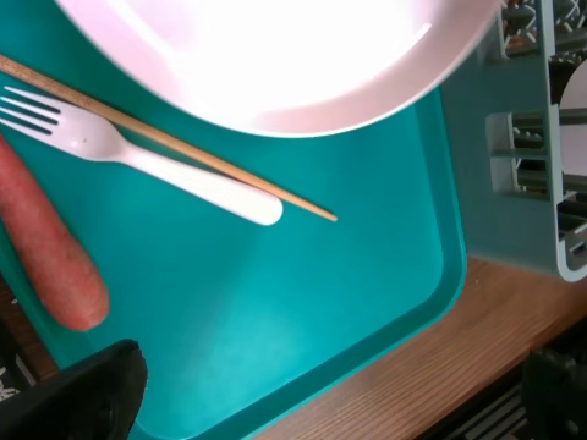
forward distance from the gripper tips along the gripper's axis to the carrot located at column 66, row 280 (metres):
0.10
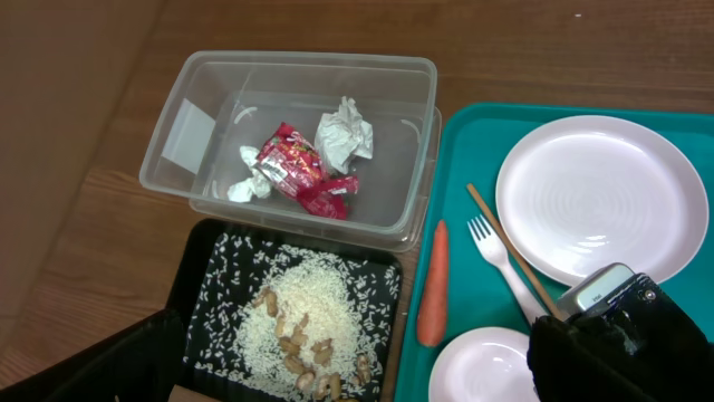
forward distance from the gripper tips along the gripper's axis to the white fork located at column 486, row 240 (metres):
0.26
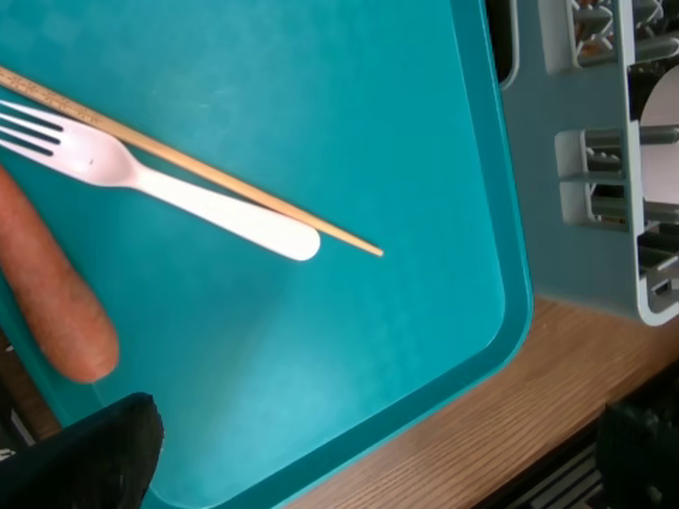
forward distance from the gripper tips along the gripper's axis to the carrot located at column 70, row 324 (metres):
0.10
